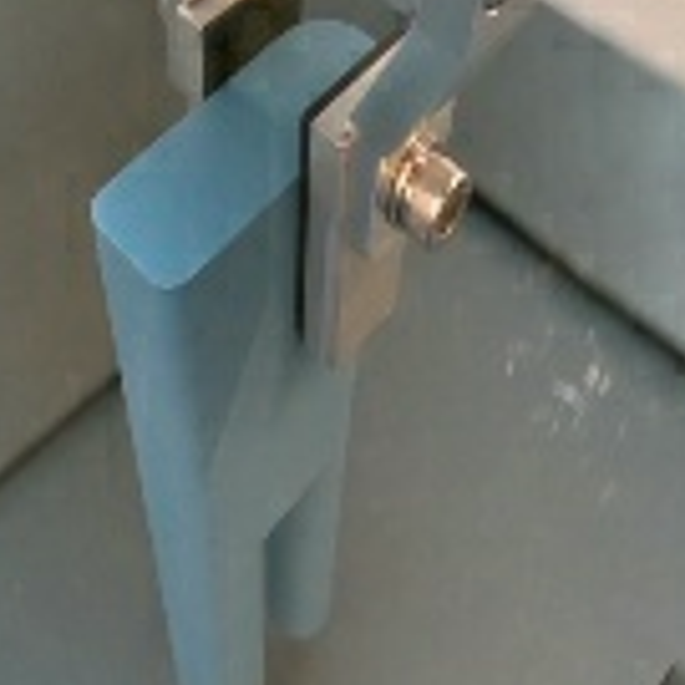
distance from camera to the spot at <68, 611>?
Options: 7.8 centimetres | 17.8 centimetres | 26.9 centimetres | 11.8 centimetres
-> 26.9 centimetres
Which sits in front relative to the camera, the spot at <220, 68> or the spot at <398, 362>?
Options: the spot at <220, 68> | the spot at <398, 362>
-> the spot at <220, 68>
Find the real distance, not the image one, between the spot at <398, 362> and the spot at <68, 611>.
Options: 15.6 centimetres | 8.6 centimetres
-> 15.6 centimetres
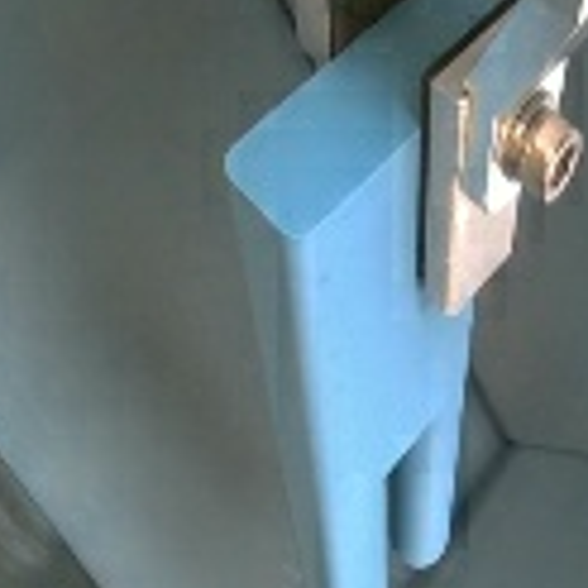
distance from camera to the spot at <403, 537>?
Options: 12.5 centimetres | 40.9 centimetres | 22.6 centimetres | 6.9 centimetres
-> 22.6 centimetres
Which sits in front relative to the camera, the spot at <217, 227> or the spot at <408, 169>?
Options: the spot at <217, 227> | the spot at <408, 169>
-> the spot at <408, 169>
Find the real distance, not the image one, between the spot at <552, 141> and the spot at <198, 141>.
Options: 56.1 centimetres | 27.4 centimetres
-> 27.4 centimetres
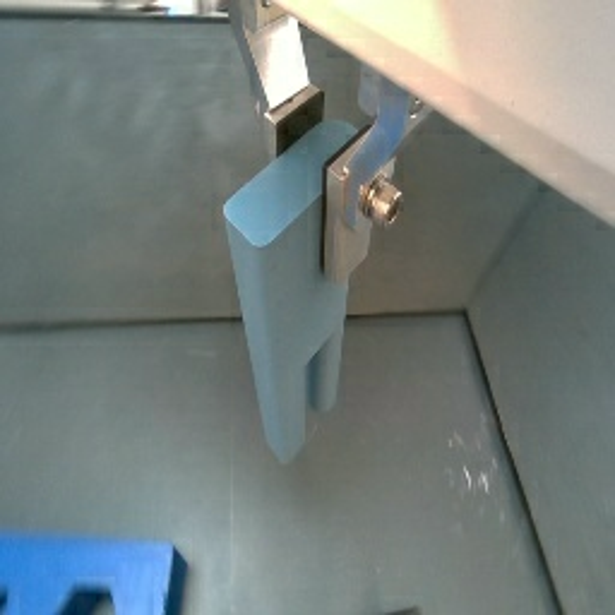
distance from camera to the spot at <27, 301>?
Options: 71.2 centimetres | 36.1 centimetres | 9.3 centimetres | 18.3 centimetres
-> 36.1 centimetres
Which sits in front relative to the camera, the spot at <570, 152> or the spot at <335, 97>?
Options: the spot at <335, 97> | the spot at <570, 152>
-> the spot at <570, 152>
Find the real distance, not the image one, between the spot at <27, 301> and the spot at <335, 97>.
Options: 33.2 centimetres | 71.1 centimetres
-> 33.2 centimetres
